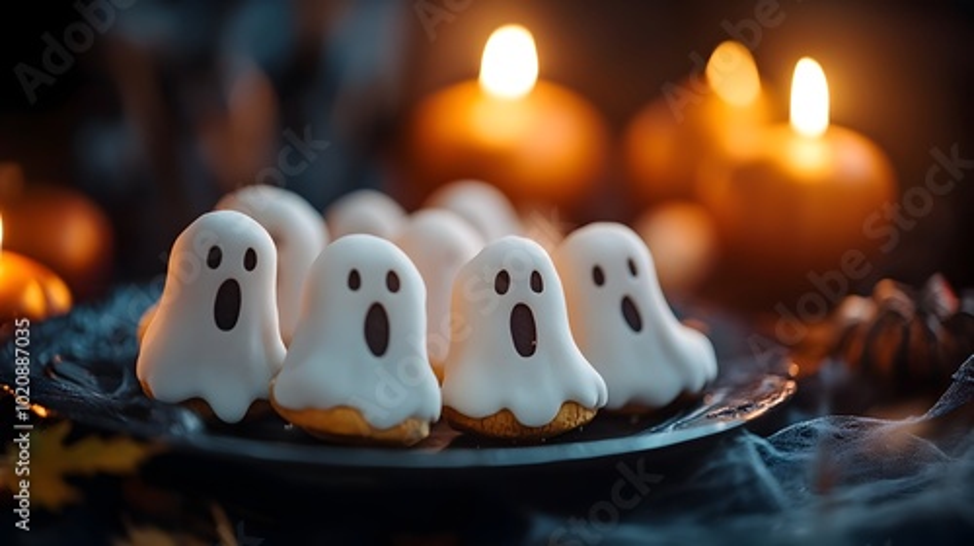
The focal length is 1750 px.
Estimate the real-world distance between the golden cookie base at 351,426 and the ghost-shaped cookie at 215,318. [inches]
About 2.4 inches.

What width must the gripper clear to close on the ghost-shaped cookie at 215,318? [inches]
About 1.5 inches.

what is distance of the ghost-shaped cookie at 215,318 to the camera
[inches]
About 21.2 inches.

